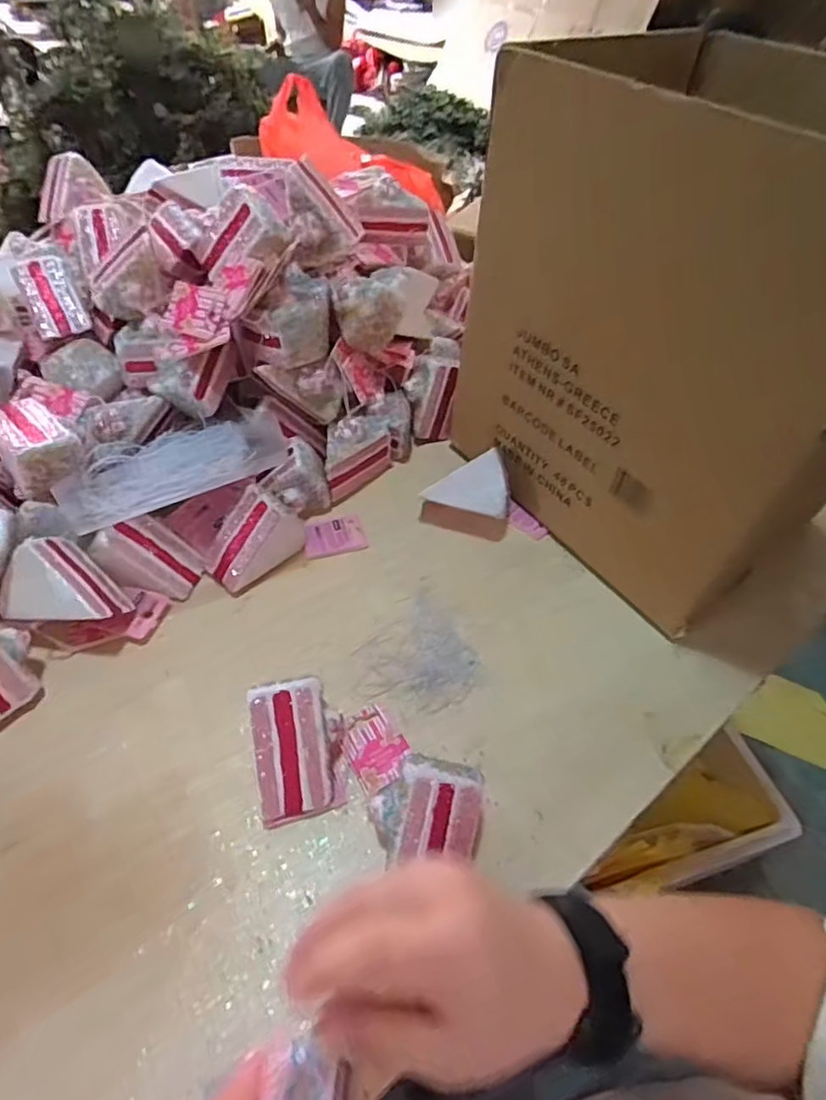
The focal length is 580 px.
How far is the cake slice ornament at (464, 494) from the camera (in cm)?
58.5
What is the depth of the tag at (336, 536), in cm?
57.5
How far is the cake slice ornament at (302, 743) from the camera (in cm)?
40.2
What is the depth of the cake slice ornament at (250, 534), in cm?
52.6
